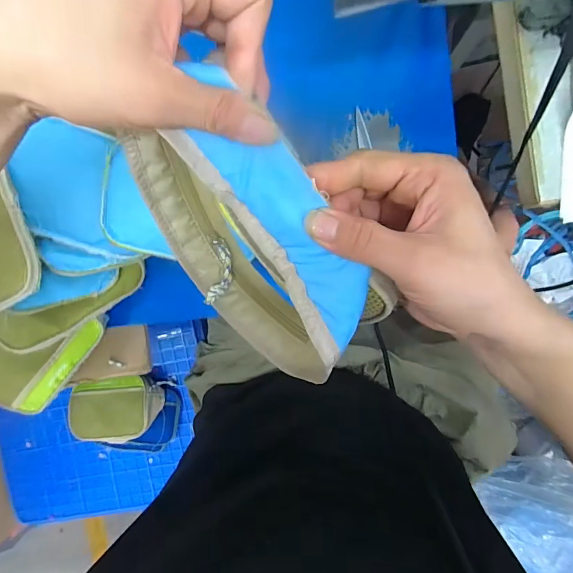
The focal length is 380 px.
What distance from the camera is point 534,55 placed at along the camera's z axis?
0.389 m

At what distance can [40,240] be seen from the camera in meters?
0.454

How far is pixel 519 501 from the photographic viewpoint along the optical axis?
0.855 meters

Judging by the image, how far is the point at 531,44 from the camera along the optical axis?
1.270ft

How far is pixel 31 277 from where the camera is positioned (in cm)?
42.6

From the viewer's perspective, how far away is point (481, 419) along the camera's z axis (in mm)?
495

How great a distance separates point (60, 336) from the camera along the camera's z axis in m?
0.477

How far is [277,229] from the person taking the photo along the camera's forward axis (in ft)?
0.738

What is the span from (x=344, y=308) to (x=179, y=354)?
0.718 metres

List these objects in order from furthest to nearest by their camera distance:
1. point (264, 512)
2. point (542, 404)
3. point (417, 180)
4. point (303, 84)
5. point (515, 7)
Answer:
point (303, 84) > point (515, 7) > point (264, 512) > point (542, 404) > point (417, 180)

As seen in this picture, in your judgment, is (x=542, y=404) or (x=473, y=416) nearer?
(x=542, y=404)

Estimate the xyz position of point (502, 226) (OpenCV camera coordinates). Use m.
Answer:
(0.342, -0.095, 0.605)

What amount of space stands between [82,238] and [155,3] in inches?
15.01

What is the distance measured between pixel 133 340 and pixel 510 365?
0.494 m

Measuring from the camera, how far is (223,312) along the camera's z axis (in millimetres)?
340

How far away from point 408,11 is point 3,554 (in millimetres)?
1767

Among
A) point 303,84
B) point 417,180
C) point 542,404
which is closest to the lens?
point 417,180

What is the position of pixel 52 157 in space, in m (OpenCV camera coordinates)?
(-0.290, -0.160, 0.473)

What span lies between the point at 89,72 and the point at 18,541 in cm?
161.1

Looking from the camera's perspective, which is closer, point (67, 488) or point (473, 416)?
point (473, 416)

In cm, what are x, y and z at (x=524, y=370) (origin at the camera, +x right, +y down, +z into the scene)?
(14.2, 5.0, 22.7)

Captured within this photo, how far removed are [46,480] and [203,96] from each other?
107.1 cm

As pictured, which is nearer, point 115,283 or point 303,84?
point 115,283
